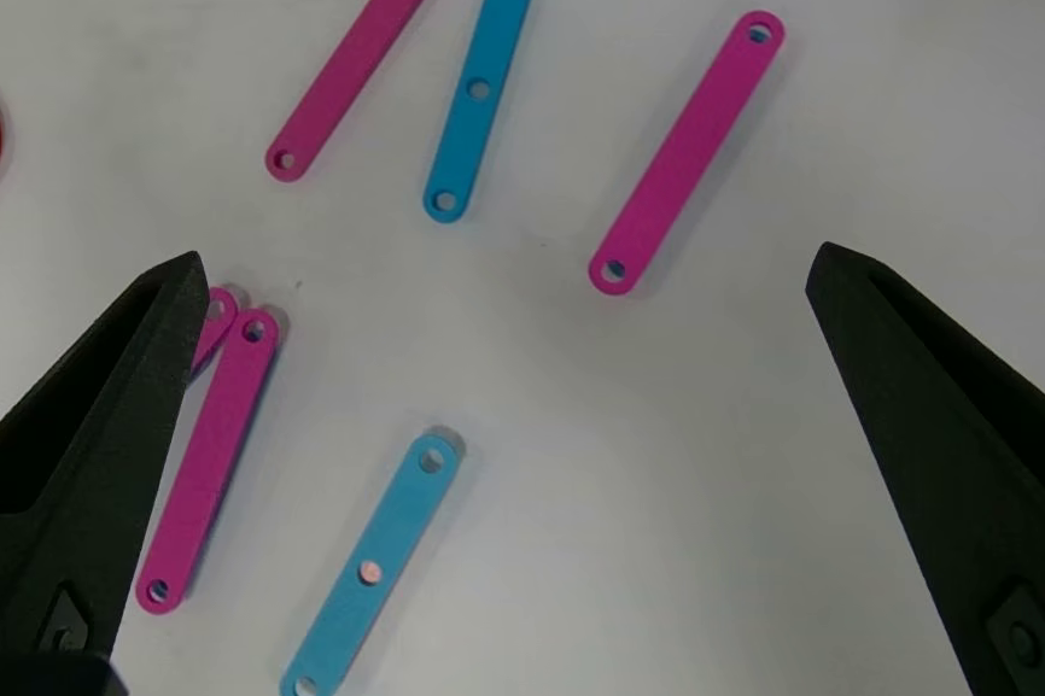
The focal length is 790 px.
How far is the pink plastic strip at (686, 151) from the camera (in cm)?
31.7
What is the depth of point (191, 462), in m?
0.319
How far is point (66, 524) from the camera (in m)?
0.080
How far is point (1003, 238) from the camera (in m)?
0.301
